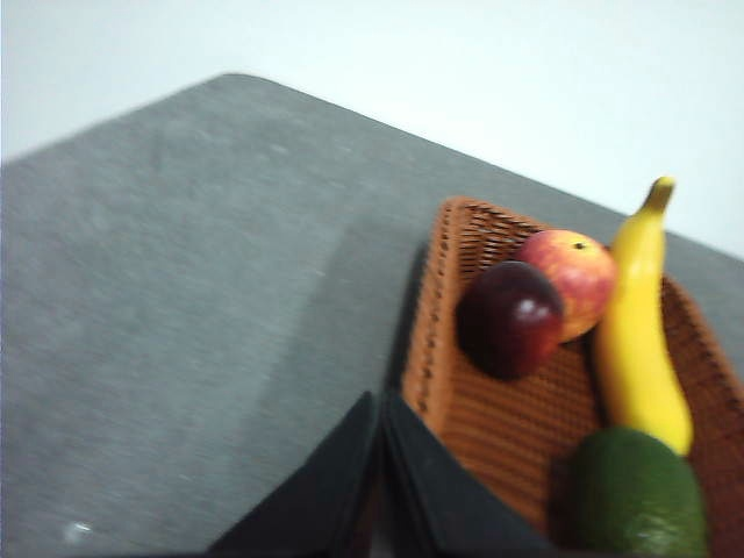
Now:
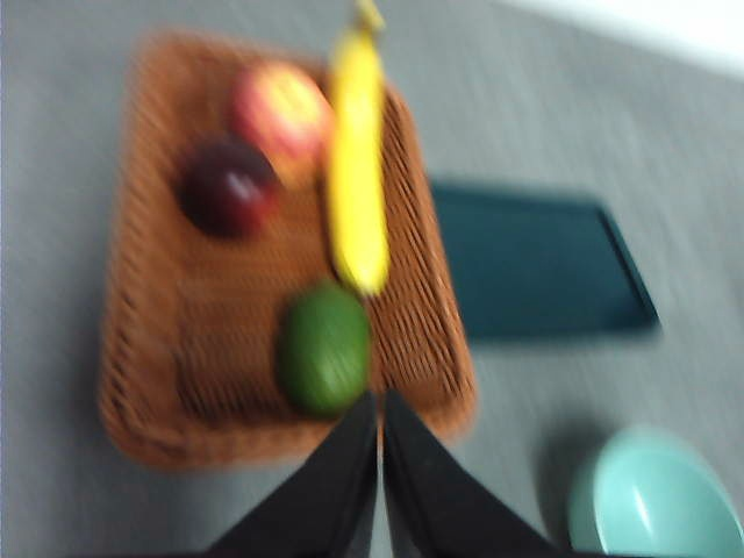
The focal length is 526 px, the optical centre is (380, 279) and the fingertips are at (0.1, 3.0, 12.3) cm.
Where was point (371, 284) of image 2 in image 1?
[677, 447]
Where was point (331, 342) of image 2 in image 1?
[651, 492]
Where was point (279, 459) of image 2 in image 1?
out of view
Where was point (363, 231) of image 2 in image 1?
[658, 391]
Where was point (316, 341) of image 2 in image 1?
[622, 488]
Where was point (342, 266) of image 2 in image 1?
[633, 425]
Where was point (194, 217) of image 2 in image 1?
[468, 348]
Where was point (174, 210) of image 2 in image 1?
[452, 338]
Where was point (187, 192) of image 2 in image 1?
[465, 322]
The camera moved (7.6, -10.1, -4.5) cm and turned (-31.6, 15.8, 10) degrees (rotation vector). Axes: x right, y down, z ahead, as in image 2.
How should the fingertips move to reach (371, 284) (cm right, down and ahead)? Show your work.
Same point in image 1: (677, 447)
Lens distortion: small
Corrected for the turn = (677, 447) rotated by (31.6, -15.8, -10) degrees = (504, 109)
Disparity in y = 109 - 284 = -175 px
Pixels from centre = 109 - 279 = -170 px
Depth = (focal length × move down - pixels from centre × move ahead) / disparity = (526 × (-10.1) - (-170) × (-4.5)) / (-175) = (-5312.6 - 765) / (-175) = -6077.6 / (-175) = 34.7 cm
Right of the camera = (x - centre x) × depth / focal length = (371 - 380) × 34.7 / 526 = -0.6 cm
Down from the camera = (y - centre y) × depth / focal length = (284 - 279) × 34.7 / 526 = 0.3 cm
From the fingertips = (right, down, depth) - fingertips = (-0.6, 0.3, 34.7) - (0.1, 3.0, 12.3) = (-0.7, -2.7, 22.4) cm
Would the fingertips close on that exact spot? no
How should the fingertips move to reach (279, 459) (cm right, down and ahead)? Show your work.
Same point in image 1: out of view, so can't triangulate
Depth ≈ 26.2 cm
Right of the camera = (x - centre x) × depth / focal length = (279 - 380) × 26.2 / 526 = -5.0 cm
Down from the camera = (y - centre y) × depth / focal length = (459 - 279) × 26.2 / 526 = 9.0 cm
From the fingertips = (right, down, depth) - fingertips = (-5.0, 9.0, 26.2) - (0.1, 3.0, 12.3) = (-5.1, 6.0, 13.9) cm
Would the fingertips close on that exact spot? no
